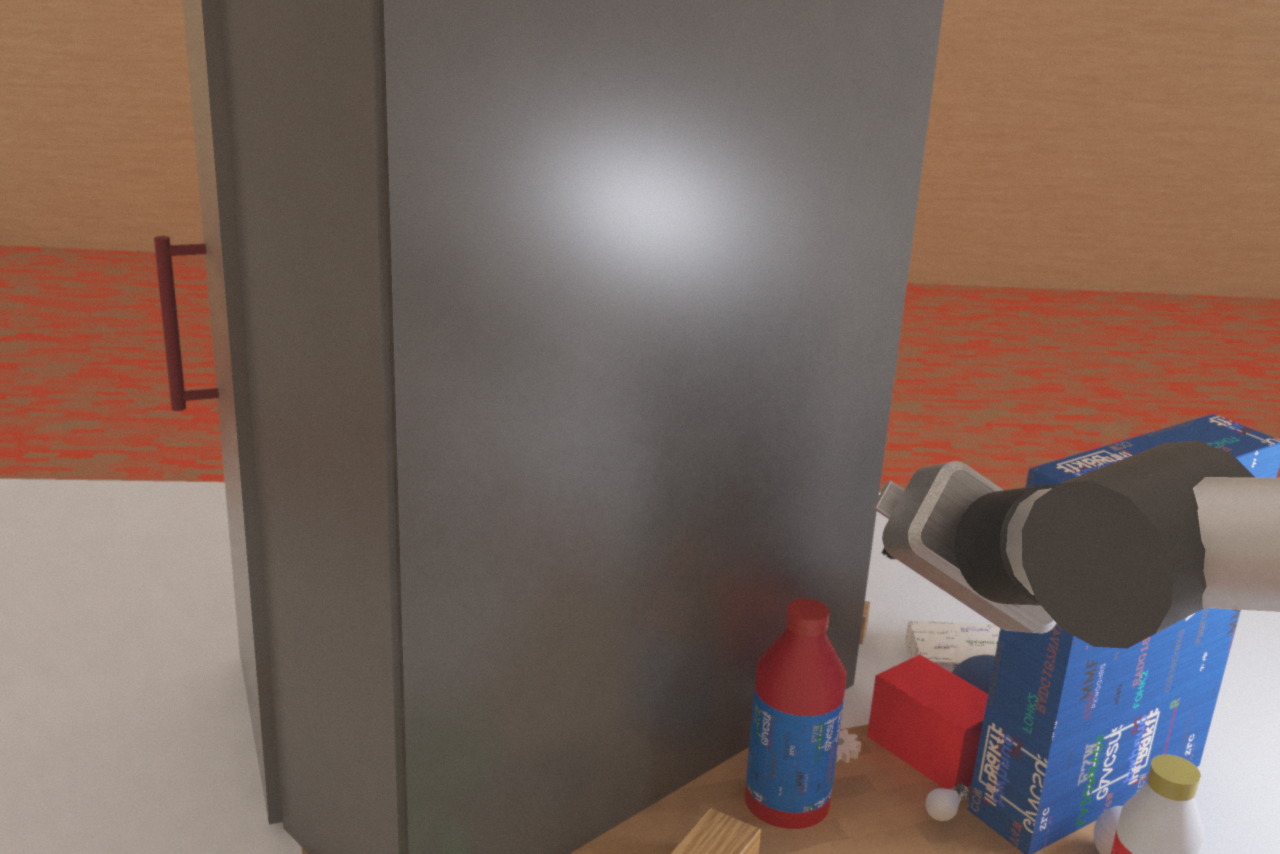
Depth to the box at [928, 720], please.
101.8 centimetres
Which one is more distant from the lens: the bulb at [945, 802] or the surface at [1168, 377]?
the surface at [1168, 377]
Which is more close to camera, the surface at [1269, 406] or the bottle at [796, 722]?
the bottle at [796, 722]
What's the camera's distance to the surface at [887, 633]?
122.8 centimetres
